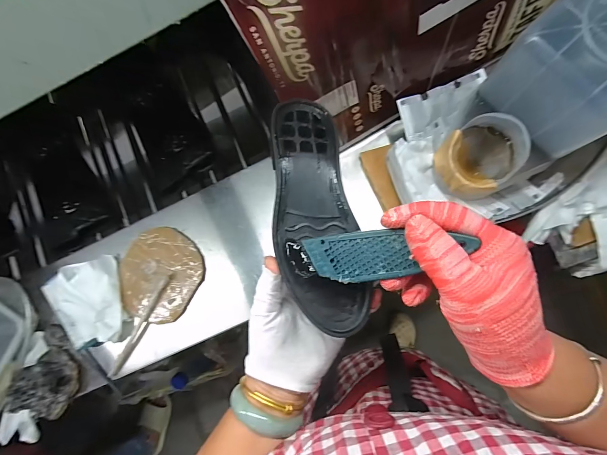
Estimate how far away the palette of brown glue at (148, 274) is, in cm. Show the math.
Edge pixels: (161, 226), (161, 324)
Physical size ≈ 16.8 cm
Apparent size = 324 − 226 = 98 px
Focal length ≈ 310 px
Depth = focal length × physical size / apparent size = 310 × 16.8 / 98 = 53.1 cm
